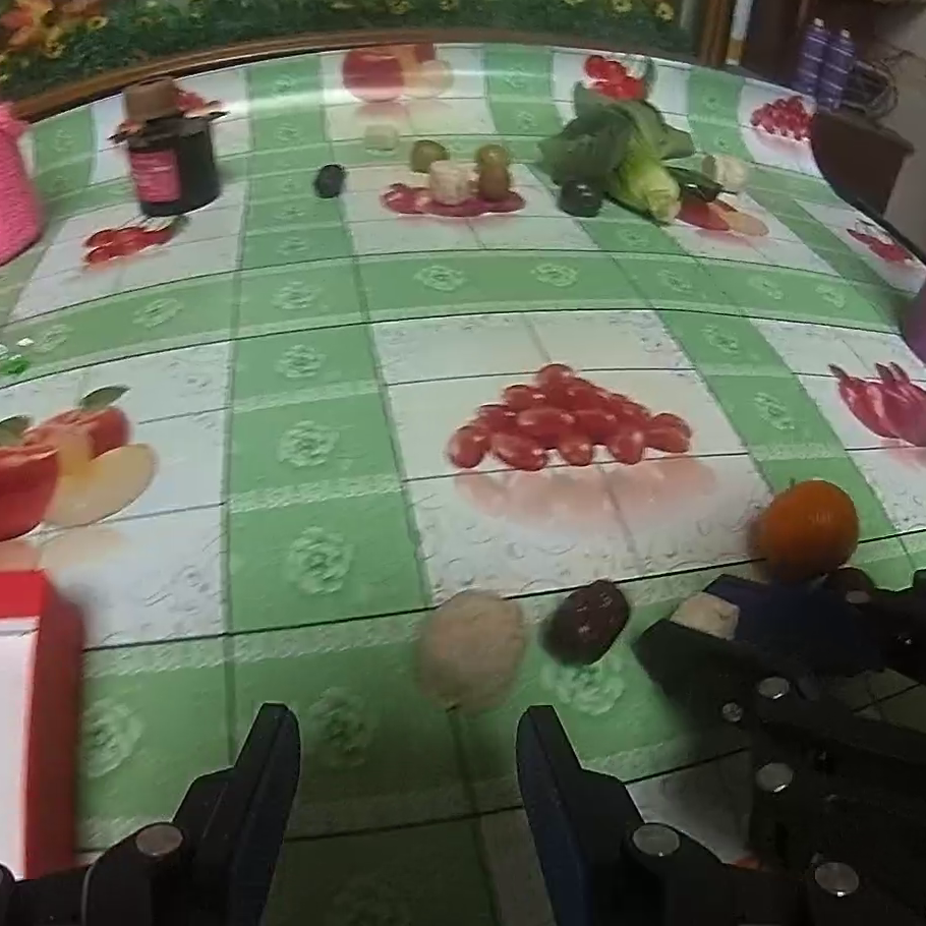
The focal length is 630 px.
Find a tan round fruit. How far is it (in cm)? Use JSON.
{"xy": [95, 492], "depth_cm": 20.2}
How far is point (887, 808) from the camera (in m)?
0.078
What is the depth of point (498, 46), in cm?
38.7
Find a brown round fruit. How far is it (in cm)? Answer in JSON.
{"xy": [807, 533], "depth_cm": 16.8}
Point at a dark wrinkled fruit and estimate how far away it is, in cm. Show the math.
Pixel: (592, 616)
Edge pixels: (553, 657), (620, 590)
Size in the image = sqrt((620 - 553)^2 + (657 - 590)^2) = 95 px
Physical size: about 2.6 cm
Depth = focal length * physical size / size in the image = 630 * 2.6 / 95 = 17.2 cm
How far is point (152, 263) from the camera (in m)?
0.296
